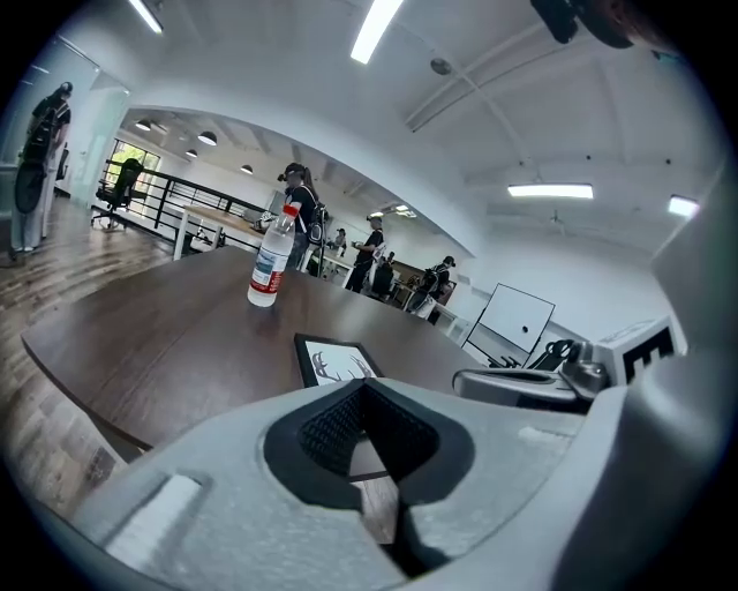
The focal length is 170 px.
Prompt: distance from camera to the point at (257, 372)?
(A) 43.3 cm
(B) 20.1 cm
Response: B

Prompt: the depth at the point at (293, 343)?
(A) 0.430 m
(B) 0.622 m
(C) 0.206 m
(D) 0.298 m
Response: D

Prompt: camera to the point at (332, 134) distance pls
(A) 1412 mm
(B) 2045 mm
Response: B

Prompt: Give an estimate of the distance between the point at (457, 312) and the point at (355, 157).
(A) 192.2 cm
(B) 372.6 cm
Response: B

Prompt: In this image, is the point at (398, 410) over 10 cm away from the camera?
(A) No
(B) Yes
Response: A

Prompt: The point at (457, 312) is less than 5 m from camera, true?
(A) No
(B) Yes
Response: B

